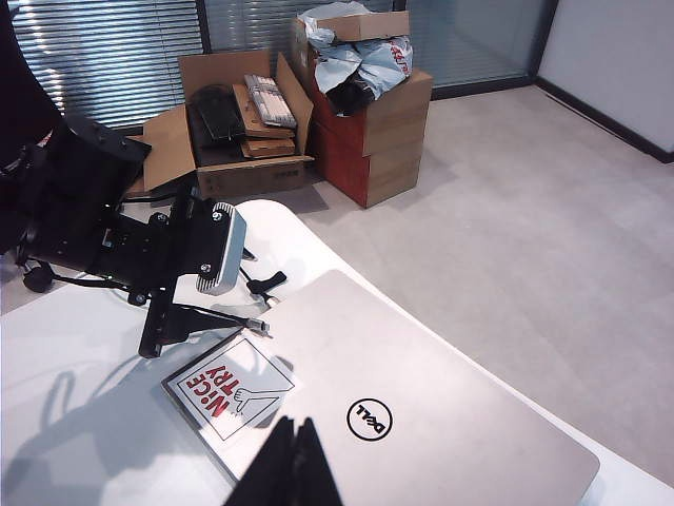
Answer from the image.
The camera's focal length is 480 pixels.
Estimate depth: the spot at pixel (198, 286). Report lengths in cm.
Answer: approx. 38.0 centimetres
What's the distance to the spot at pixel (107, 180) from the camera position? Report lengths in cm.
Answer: approx. 36.5 centimetres
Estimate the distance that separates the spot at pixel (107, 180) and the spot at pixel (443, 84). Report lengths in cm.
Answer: approx. 250.8 centimetres
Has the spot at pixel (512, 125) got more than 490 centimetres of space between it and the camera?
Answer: nope
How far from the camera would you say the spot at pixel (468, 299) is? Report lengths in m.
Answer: approx. 1.489 metres
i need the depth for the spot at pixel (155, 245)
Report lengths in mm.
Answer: approx. 420 millimetres
